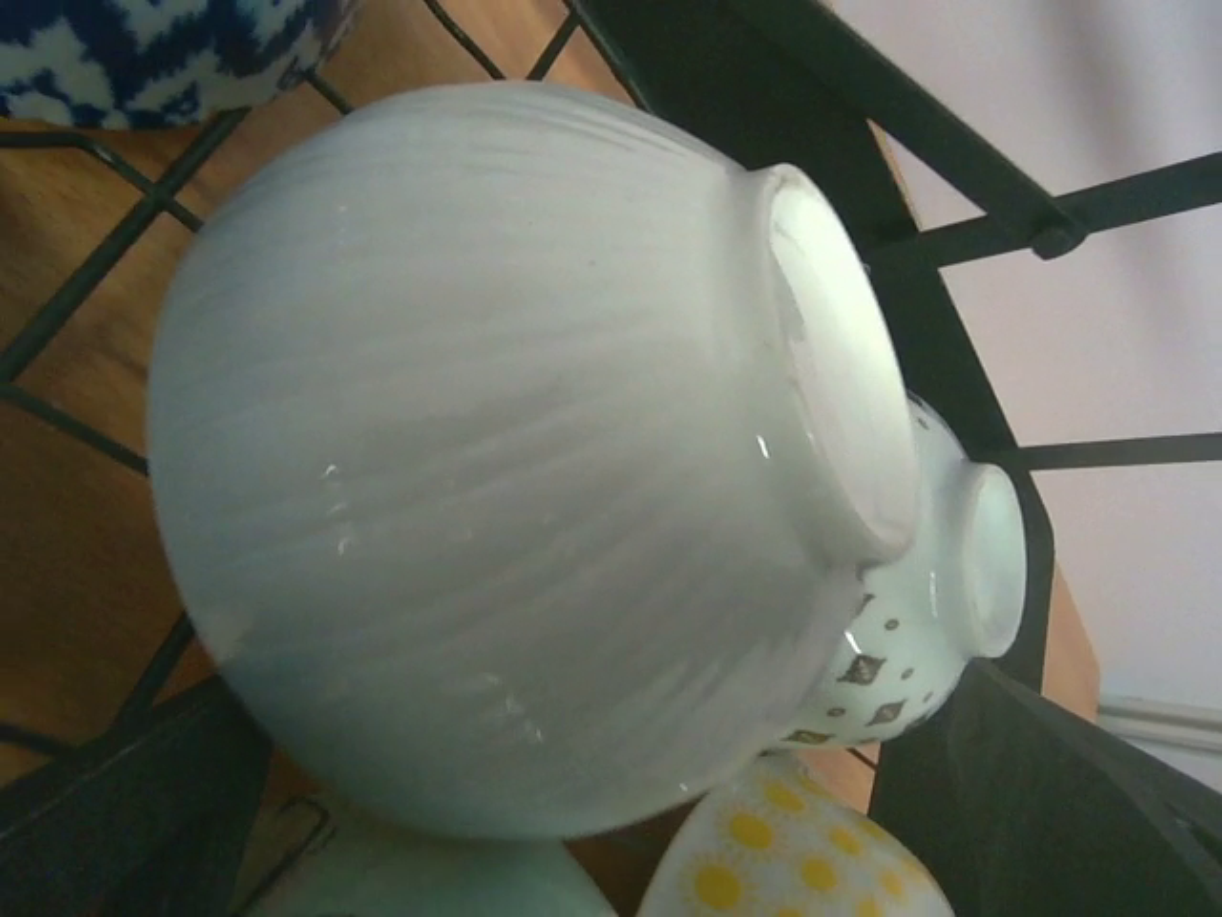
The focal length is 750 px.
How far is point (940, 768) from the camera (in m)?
0.253
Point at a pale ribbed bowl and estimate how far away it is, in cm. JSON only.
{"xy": [495, 459], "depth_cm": 7.1}
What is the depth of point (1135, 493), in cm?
47.4
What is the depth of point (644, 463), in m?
0.074
